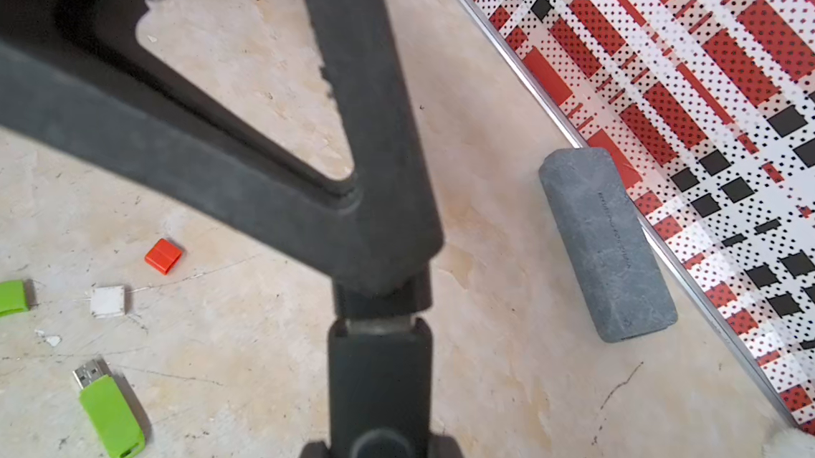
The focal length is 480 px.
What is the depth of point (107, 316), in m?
0.294
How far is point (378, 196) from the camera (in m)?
0.069
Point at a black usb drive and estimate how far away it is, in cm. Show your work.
Pixel: (379, 393)
Edges: (330, 425), (429, 425)
Span in pixels = 429 - 330 = 99 px
Real span ~ 1.8 cm
Depth = focal length * real span / span in pixels = 480 * 1.8 / 99 = 8.7 cm
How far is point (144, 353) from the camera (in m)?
0.293
